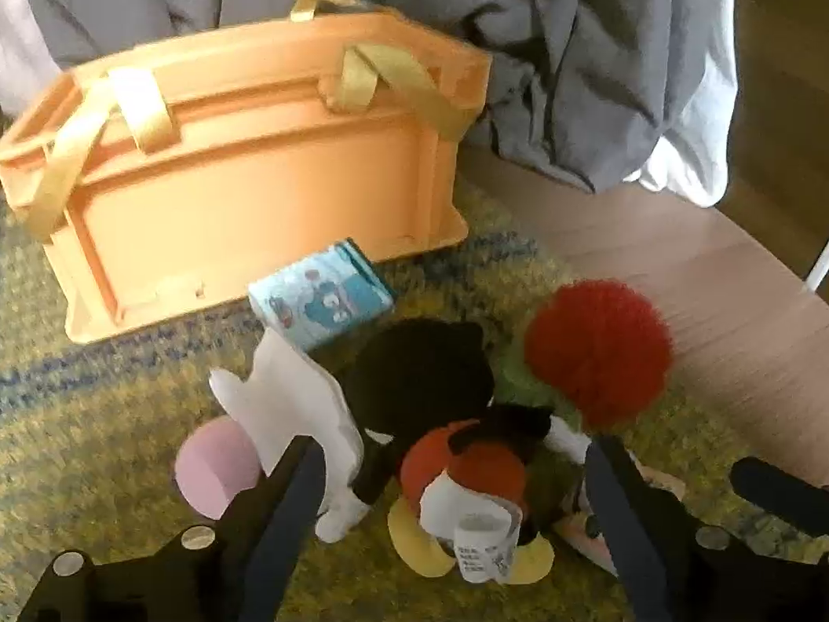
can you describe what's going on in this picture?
a dark gripper is reaching over a pile of soft toys on a woven mat, including a black and red plush, a white one and a fluffy red ball shape. behind them there's a light blue package with cartoon prints and an orange crate with gold ribbons. grey and white fabric hangs in the background next to a wood surface.
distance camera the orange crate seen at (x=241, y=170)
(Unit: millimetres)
239 mm
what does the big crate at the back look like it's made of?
it looks like it's made of hard molded plastic.
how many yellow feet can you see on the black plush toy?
two yellow feet
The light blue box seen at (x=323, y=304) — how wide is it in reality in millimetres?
69 mm
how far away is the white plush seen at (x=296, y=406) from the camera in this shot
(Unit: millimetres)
218 mm
